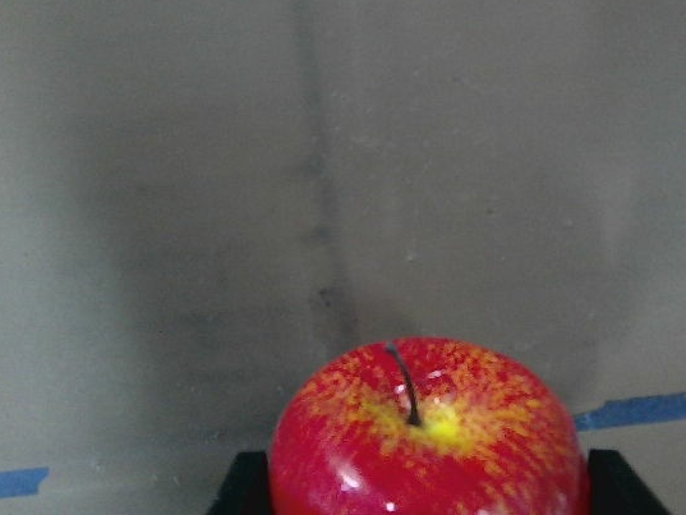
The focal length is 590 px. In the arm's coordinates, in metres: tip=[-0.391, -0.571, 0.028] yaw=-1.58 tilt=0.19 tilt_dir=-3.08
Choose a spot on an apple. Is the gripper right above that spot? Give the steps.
Apple: pixel (423, 446)
Spot straight below the gripper: (422, 404)
Error right in the picture: about -0.005 m
Error up in the picture: about 0.026 m (measured in the arm's xy plane; from this camera angle, the point appears below the landing spot)
Picture right, in the arm's axes = (cos(yaw), sin(yaw)) = (cos(-1.58), sin(-1.58)) = (-0.009, -1.000)
Picture up, in the arm's axes = (-sin(yaw), cos(yaw)) = (1.000, -0.009)
Move = error right * picture right + error up * picture up = -0.005 * (-0.009, -1.000) + 0.026 * (1.000, -0.009) = (0.026, 0.005) m
Target = tip + move = (-0.391, -0.571) + (0.026, 0.005) = (-0.365, -0.566) m
Distance to move = sqrt(0.026^2 + 0.005^2) = 0.026 m
Lined up (within 0.02 m)? 0.026 >= 0.02, so no
